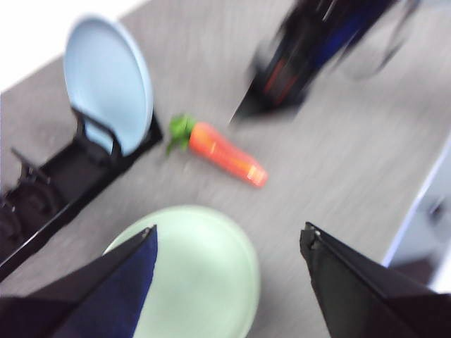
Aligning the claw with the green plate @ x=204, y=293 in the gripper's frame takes 3.1 centimetres left and 20.2 centimetres down.
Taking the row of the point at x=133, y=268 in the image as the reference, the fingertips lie above it.
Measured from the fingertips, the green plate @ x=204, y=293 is 28.0 centimetres away.
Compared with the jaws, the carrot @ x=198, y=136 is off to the left.
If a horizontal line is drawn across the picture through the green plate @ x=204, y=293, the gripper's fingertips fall above it.
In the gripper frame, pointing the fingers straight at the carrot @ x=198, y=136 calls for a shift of 4.9 centimetres left and 5.2 centimetres down.
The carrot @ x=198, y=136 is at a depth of 48.6 centimetres.
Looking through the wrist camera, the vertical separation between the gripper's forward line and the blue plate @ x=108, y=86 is 1.9 centimetres up.
